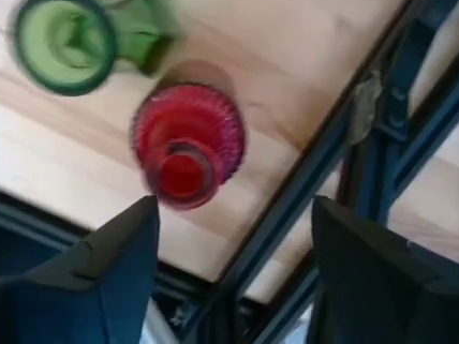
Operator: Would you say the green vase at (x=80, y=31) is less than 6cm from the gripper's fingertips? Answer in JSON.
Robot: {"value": false}
